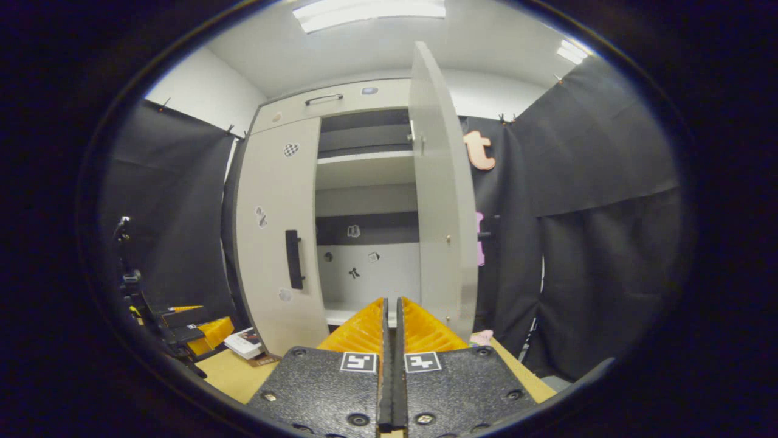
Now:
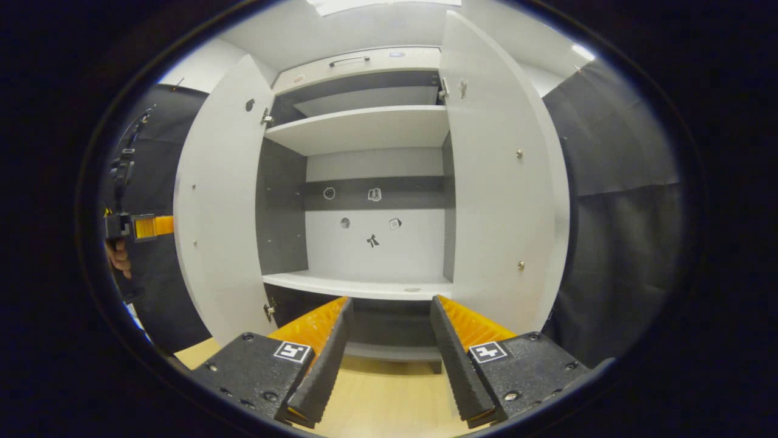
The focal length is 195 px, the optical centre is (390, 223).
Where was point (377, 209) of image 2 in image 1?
[357, 244]
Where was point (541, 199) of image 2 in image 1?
[457, 283]
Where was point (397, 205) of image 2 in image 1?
[374, 241]
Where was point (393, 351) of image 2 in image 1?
hidden
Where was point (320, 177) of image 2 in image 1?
hidden
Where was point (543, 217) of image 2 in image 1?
[457, 295]
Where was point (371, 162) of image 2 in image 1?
[349, 199]
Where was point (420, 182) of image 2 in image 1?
[395, 218]
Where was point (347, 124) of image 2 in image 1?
[323, 170]
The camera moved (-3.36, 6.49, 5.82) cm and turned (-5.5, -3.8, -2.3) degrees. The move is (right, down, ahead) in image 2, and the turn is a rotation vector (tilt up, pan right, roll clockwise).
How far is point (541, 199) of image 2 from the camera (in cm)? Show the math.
In image 1: (457, 283)
Lens distortion: too large to triangulate
Depth ≈ 10.0 cm
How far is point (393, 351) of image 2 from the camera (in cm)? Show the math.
In image 1: hidden, so can't triangulate
Depth ≈ 45.6 cm
